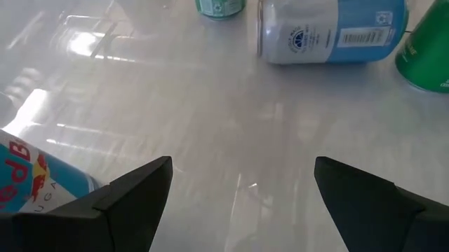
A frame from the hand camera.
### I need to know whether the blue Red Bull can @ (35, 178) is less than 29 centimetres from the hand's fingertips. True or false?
True

